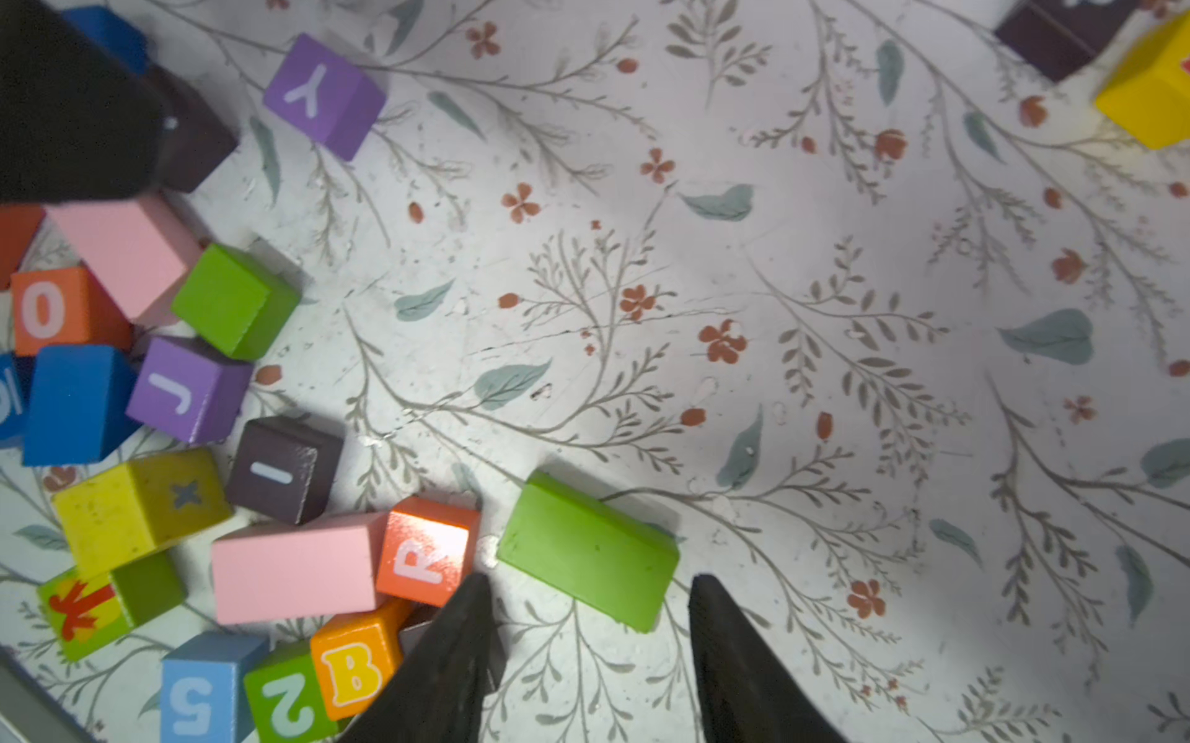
- Suppose a calibration error shifted a marker from the green block at x=601, y=555 to the purple block at x=324, y=96. In which direction is the shift, right or left?
- left
- If you trim the photo inward from its left edge, which gets cut off first, the purple block at x=324, y=96 or the green block at x=601, y=555?
- the purple block
- Once the picture is rotated 180 degrees, which would have the larger top-origin y pixel value, the purple block at x=324, y=96 or the green block at x=601, y=555?
- the purple block
- Rejecting the object shown lower in the frame, which of the green block at x=601, y=555 or the purple block at x=324, y=96 would be chosen?
- the purple block
